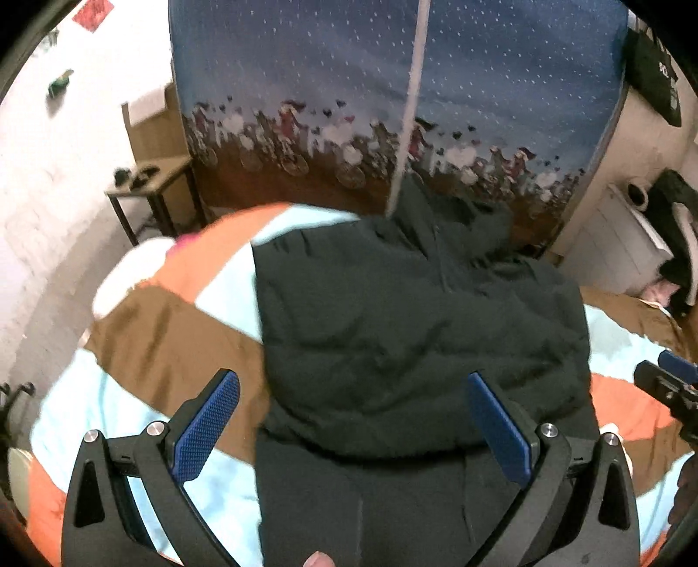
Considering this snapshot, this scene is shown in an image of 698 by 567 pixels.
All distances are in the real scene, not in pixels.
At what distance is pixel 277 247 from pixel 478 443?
0.313 meters

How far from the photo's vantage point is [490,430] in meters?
0.079

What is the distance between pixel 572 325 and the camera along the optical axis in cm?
31.0

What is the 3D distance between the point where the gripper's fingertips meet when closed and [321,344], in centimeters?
12.9

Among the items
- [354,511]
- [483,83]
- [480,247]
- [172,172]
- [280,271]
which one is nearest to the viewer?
[354,511]

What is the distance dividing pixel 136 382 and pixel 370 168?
77.4cm

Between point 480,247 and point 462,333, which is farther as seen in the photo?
point 480,247

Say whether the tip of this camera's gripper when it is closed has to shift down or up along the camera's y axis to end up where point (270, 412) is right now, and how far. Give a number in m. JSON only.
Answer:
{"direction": "down", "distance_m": 0.084}

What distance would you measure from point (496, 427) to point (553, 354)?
250mm

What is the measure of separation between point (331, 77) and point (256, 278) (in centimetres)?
61.4

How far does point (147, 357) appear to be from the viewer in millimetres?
226

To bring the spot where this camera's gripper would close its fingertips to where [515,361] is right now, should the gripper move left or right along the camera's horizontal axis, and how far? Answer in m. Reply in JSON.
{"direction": "right", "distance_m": 0.173}

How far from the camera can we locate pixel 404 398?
225 millimetres

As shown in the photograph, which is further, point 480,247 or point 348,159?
point 348,159

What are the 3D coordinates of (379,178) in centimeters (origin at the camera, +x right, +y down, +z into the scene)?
(8.5, -35.2, 77.4)

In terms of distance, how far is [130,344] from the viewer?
221mm

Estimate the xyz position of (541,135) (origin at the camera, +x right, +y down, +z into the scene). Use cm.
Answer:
(59.5, -49.4, 57.7)

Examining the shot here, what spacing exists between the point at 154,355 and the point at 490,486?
1.323 ft

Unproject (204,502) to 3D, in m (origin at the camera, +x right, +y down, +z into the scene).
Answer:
(-0.156, 0.221, 0.186)

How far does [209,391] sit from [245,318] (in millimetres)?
227

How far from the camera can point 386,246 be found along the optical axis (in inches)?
13.09

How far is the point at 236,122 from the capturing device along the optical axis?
25.78 inches

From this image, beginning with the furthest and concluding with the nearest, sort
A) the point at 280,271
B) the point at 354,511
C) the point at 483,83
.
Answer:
the point at 483,83, the point at 280,271, the point at 354,511

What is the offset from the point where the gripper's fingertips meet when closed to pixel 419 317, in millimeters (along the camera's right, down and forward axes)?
(69, -10, 136)

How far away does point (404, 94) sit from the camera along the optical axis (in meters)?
0.563

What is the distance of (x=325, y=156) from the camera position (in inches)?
28.73

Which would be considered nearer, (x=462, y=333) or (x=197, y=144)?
(x=462, y=333)
